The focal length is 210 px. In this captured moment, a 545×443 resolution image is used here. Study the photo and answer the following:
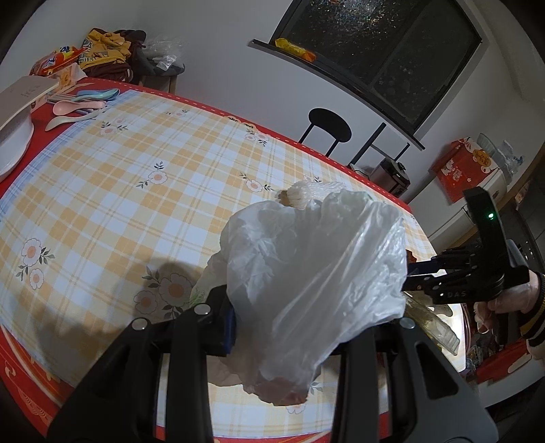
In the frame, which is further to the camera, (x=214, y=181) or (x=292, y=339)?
(x=214, y=181)

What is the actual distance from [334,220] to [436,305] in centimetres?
18.8

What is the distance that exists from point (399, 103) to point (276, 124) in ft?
3.408

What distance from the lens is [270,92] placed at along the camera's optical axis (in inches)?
42.81

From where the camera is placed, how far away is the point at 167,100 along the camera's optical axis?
1.415 ft

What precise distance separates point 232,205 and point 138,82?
37.10 inches

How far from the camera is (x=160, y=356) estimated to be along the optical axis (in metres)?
0.060

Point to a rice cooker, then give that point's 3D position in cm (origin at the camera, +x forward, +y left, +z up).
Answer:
(390, 173), at (122.5, -78.5, 29.8)

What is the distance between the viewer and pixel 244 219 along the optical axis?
0.101m

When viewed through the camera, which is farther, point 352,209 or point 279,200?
point 279,200

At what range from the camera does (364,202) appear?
0.306 ft

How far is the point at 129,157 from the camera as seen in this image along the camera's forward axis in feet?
0.908

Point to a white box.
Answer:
(22, 97)

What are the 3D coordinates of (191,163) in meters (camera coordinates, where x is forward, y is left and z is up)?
(0.334, 0.140, 0.096)

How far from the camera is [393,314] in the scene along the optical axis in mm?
67

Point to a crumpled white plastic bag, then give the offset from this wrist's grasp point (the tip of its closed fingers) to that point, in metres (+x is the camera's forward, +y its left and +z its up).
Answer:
(313, 272), offset (-0.055, -0.015, 0.015)

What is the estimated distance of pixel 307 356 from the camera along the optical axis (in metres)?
0.061

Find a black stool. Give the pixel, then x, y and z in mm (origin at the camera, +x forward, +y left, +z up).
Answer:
(328, 127), at (977, -285, 463)

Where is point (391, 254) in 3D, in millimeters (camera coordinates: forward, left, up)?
(80, -51, -16)

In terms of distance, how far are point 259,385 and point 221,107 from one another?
133.2 centimetres

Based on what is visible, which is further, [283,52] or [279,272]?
[283,52]
